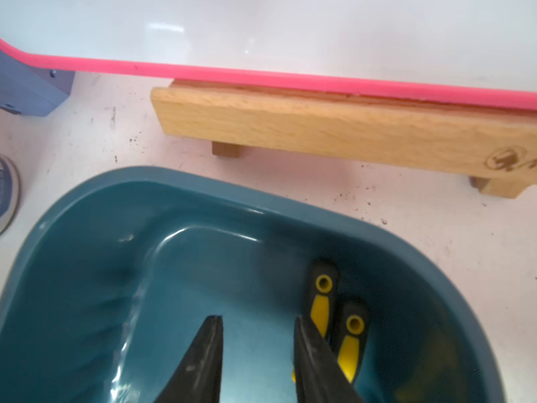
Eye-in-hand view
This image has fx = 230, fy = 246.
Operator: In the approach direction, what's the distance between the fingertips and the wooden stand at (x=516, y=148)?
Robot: 1.7 centimetres
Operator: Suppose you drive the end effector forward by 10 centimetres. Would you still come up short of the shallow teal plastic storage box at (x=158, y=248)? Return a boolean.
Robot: false
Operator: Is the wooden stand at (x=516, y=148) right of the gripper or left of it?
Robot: right
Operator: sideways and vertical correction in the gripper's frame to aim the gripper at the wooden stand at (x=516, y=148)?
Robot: right by 8.9 centimetres / up by 6.8 centimetres
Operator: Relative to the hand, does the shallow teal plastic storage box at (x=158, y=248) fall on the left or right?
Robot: left
